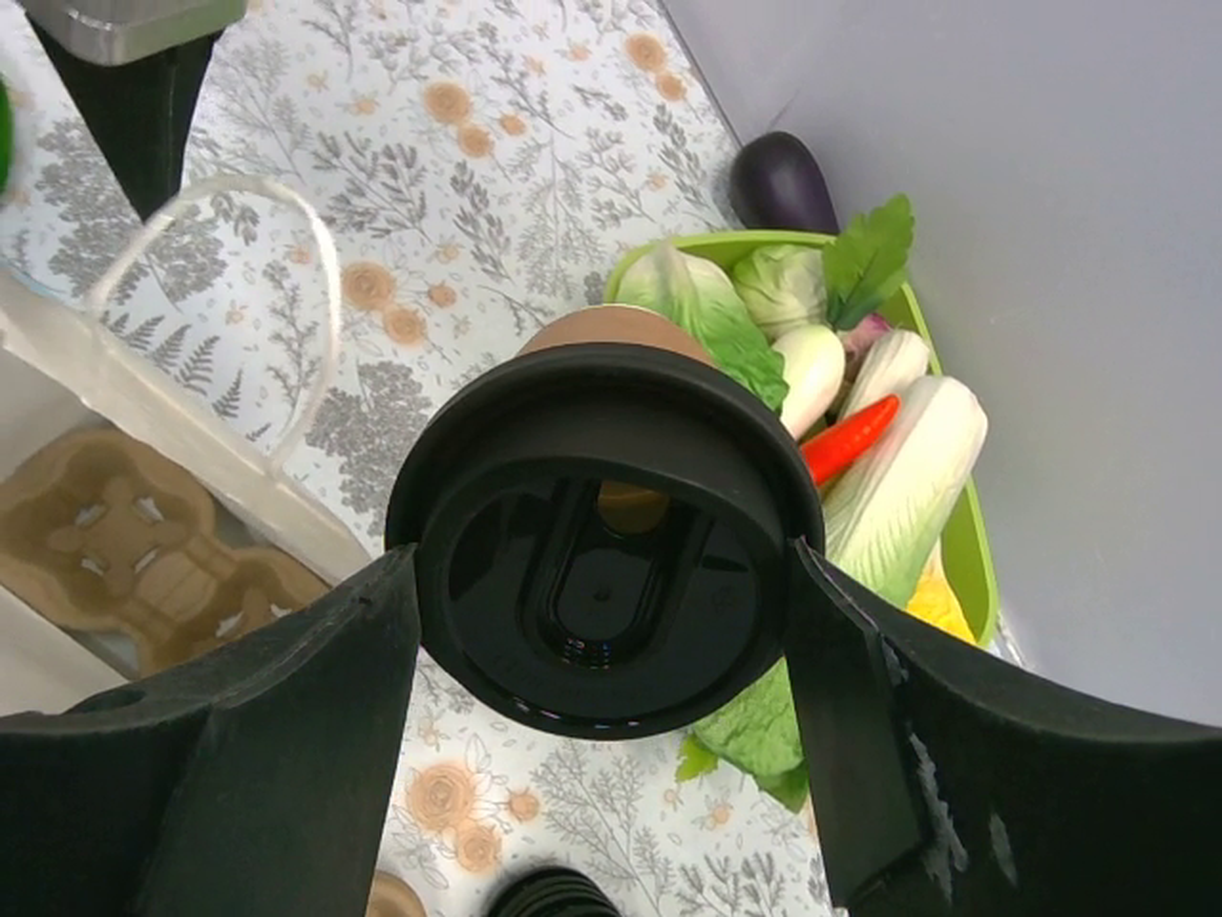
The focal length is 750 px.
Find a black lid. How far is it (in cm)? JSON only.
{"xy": [587, 629], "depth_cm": 15.1}
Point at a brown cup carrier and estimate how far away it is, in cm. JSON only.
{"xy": [107, 530], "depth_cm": 43.2}
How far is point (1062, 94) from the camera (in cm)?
47.0
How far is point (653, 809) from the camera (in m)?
0.53
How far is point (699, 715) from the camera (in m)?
0.16
